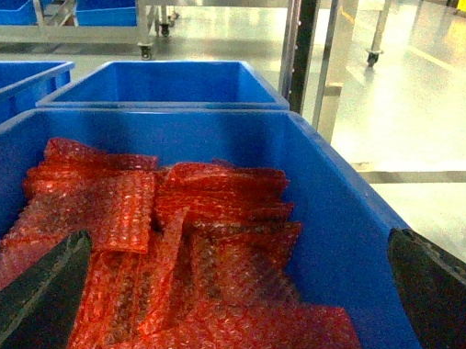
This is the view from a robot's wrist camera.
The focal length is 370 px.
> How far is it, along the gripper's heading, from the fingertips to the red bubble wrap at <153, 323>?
~8.2 centimetres
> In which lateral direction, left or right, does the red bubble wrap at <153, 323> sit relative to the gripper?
Left
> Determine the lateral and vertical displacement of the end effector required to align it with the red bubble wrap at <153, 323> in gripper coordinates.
4.4 centimetres left / 14.7 centimetres down
